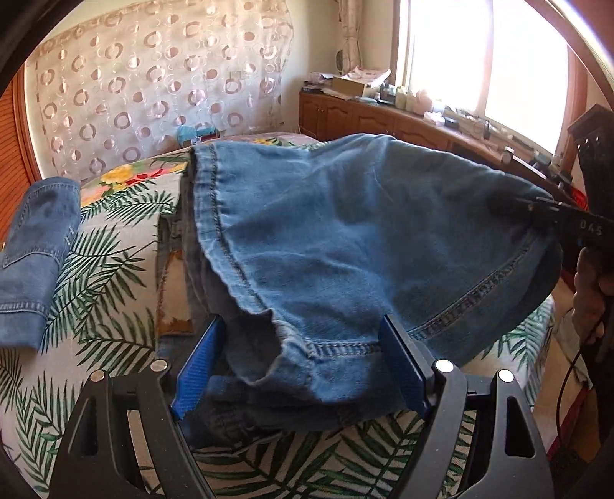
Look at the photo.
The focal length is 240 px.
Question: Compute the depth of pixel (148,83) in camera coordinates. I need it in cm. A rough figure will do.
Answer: about 107 centimeters

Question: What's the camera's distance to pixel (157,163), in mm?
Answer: about 917 millimeters

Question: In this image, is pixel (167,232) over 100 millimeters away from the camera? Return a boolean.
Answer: true

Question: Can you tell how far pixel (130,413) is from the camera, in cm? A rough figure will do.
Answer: about 9 centimeters

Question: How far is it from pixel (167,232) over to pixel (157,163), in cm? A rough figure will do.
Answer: about 102 centimeters

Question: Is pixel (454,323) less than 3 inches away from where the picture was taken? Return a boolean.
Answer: false

